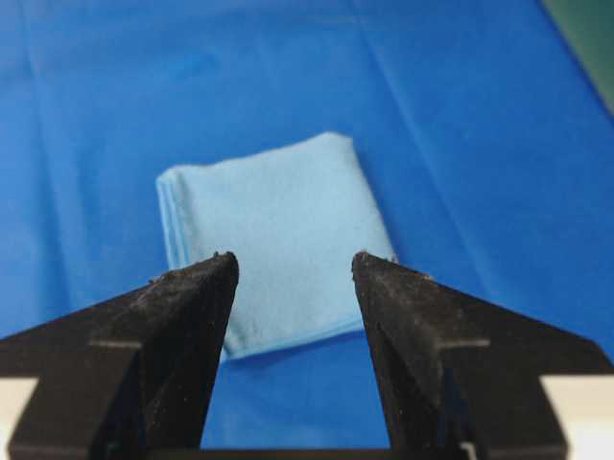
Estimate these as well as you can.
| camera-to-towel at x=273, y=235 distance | 43 cm. |
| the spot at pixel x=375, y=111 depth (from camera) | 50 cm. |
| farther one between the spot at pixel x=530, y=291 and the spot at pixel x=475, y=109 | The spot at pixel x=475, y=109. |
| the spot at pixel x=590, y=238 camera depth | 44 cm. |
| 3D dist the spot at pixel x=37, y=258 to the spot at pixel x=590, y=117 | 43 cm. |
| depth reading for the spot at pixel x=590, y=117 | 50 cm. |
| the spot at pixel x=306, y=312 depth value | 40 cm. |
